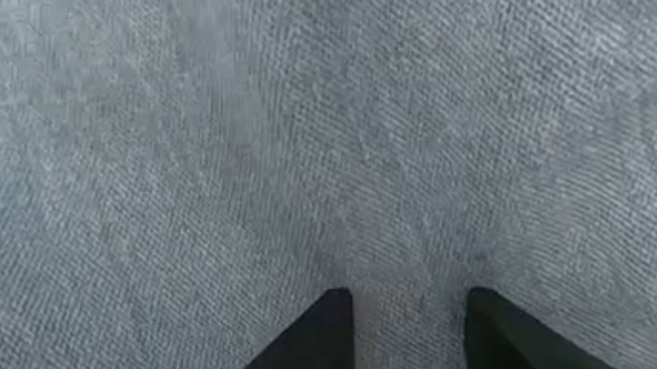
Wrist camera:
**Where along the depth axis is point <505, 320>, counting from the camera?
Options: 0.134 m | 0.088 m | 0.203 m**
0.088 m

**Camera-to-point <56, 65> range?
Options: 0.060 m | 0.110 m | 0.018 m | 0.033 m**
0.110 m

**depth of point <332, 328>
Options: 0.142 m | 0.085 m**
0.085 m

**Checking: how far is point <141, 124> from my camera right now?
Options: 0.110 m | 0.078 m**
0.110 m

